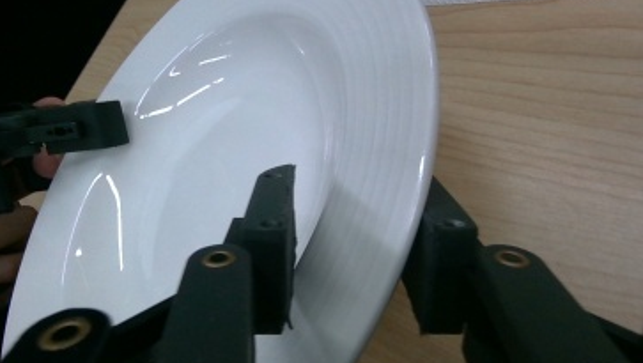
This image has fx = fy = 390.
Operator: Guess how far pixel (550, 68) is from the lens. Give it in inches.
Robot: roughly 6.2 inches
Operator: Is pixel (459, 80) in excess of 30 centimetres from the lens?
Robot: nope
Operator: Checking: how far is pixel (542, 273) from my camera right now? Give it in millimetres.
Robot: roughly 65 millimetres
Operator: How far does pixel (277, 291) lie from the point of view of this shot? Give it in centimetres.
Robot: roughly 7.4 centimetres
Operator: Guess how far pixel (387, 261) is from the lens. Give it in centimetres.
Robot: roughly 7.4 centimetres
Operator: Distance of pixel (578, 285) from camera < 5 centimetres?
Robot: nope
